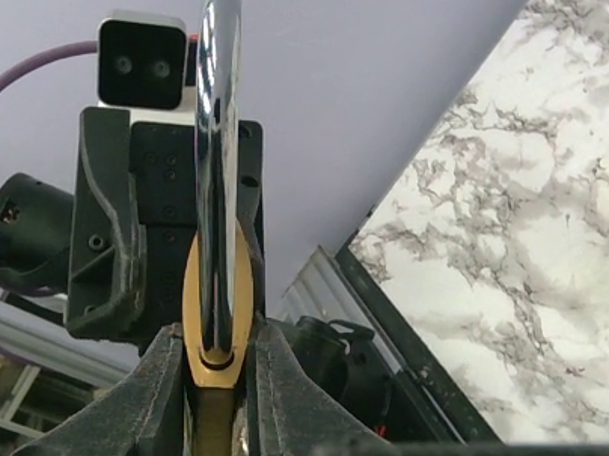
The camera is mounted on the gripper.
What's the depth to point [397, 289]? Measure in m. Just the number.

0.651

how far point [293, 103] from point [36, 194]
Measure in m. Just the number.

0.464

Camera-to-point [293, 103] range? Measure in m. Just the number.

0.739

